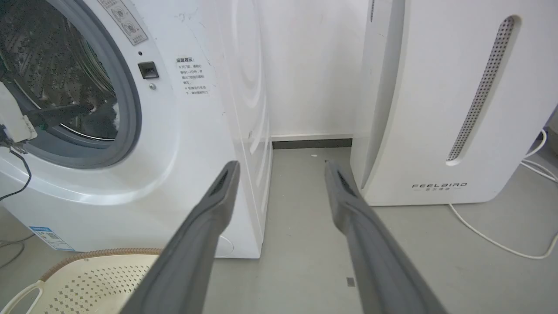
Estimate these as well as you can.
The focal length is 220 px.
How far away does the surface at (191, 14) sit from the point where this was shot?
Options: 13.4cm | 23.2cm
23.2cm
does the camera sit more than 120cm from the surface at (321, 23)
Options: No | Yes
No
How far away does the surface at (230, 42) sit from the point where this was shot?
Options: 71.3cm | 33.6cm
33.6cm
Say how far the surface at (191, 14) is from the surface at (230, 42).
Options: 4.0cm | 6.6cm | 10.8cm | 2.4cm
10.8cm
